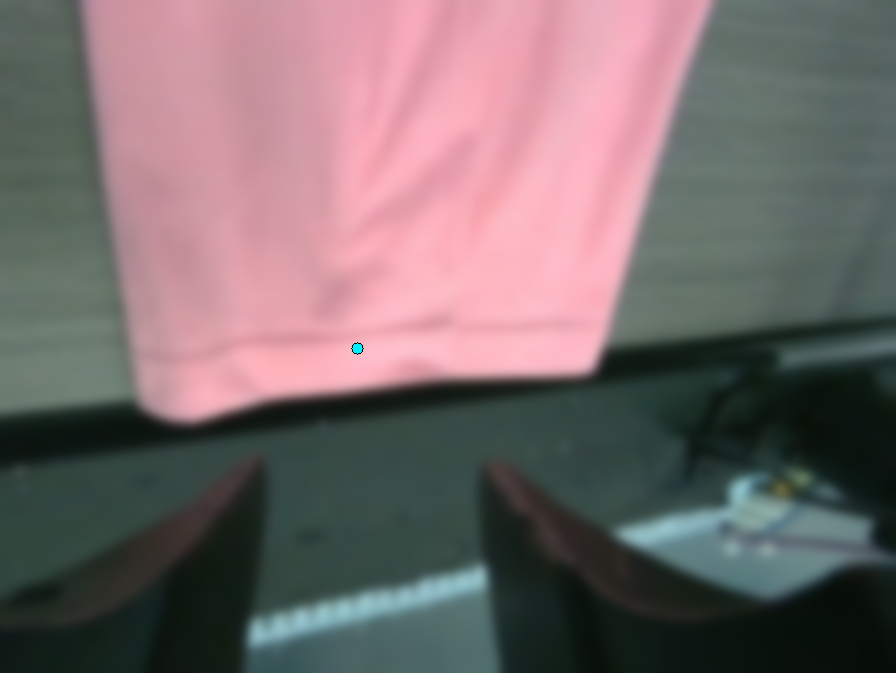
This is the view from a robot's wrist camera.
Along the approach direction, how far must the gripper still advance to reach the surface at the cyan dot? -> around 3.3 inches
